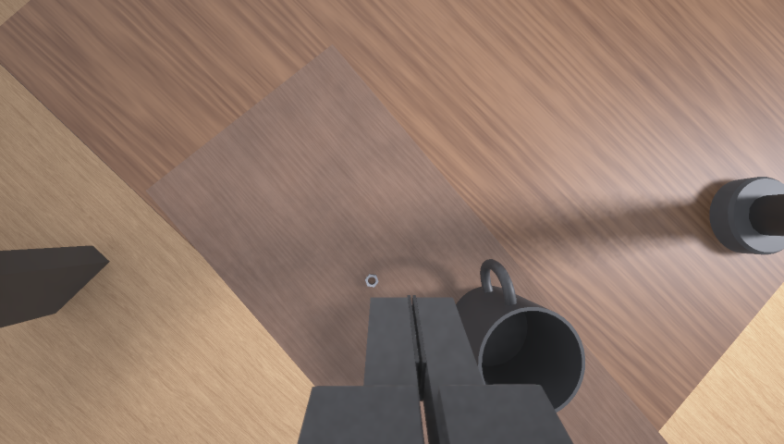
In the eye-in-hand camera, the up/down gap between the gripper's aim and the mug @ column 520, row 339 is 16.9 centimeters down.
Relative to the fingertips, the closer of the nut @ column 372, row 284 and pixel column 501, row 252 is the nut @ column 372, row 284.
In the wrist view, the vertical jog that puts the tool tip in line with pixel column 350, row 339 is 16.4 centimeters down.
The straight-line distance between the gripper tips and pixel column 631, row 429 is 40.2 centimeters.
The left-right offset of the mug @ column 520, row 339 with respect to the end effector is 14.1 centimeters right.
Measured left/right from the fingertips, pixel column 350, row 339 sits 4.9 centimeters left.
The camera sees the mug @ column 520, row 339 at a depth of 31.0 centimeters.
